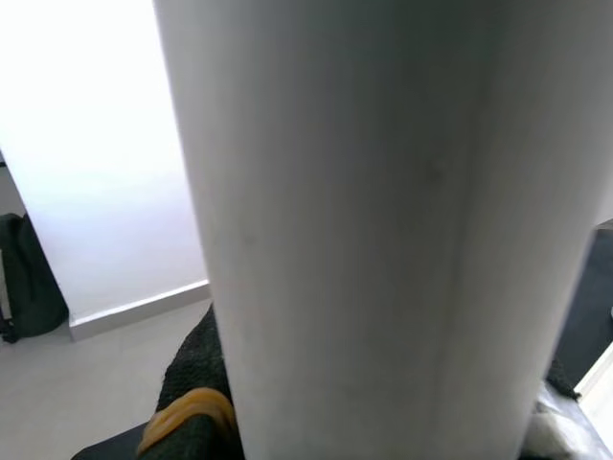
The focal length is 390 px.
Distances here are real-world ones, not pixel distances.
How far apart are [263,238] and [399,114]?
0.03 metres

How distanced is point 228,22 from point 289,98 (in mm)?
18

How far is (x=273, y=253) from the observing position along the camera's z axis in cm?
6.4

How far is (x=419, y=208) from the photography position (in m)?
0.06

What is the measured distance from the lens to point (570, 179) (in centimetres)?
6.7

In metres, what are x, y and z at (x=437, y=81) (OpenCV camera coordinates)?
(0.020, -0.022, 0.061)

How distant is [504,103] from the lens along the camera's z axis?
0.06 metres

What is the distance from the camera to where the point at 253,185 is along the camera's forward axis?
0.07m

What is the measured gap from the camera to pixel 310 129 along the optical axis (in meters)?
0.07

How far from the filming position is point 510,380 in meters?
0.07

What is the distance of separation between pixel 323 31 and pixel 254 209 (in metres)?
0.03

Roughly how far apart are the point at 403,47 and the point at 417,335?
0.146ft

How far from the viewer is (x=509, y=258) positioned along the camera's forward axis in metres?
0.06

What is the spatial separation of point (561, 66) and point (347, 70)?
0.110 ft

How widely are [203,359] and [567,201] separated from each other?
0.07 meters

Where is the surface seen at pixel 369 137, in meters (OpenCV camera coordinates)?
(0.010, -0.014, 0.063)

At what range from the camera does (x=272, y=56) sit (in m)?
0.07

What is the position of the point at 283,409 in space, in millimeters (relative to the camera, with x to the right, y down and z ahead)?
(-5, 34, 72)
